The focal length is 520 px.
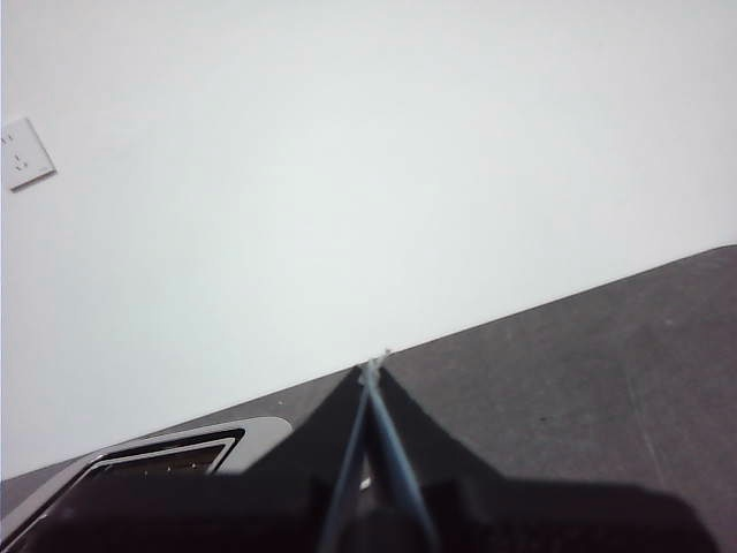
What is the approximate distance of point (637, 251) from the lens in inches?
30.41

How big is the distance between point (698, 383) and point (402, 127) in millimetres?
483

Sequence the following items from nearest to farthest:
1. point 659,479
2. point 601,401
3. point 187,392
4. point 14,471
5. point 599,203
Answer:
1. point 659,479
2. point 601,401
3. point 599,203
4. point 187,392
5. point 14,471

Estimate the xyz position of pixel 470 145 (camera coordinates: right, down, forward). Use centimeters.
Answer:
(13.3, -18.5, 74.3)

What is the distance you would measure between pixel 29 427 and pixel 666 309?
3.521 feet

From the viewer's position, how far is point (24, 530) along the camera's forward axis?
1.226ft

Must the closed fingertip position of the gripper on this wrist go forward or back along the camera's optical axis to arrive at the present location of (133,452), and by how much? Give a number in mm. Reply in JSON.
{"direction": "forward", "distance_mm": 296}

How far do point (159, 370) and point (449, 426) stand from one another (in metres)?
0.547

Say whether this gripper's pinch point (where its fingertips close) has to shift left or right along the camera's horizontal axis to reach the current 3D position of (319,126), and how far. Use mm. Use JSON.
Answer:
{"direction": "left", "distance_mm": 84}

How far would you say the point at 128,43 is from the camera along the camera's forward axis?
740 millimetres

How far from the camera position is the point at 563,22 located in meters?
0.686

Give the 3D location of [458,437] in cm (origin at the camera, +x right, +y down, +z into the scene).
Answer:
(9.2, 18.5, 59.1)

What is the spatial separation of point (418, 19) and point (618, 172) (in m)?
0.351

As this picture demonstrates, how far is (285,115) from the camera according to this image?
75.2 centimetres

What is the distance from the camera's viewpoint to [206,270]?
2.740 ft

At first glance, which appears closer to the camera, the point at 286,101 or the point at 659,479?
the point at 659,479

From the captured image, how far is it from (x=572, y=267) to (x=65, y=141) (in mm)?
790

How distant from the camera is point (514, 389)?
636mm

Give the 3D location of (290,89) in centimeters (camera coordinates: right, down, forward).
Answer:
(-12.4, -26.4, 74.1)

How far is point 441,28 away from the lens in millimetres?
702

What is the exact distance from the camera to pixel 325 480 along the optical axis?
0.072 metres

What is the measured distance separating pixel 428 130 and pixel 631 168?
0.291m

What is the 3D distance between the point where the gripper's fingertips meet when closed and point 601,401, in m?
0.495

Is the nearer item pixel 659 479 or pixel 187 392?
pixel 659 479

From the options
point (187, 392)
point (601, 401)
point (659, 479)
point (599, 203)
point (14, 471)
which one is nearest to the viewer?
point (659, 479)

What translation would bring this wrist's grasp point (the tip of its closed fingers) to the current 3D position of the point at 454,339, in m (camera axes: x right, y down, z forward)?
(0.122, 0.077, 0.688)

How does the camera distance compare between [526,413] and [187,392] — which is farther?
[187,392]
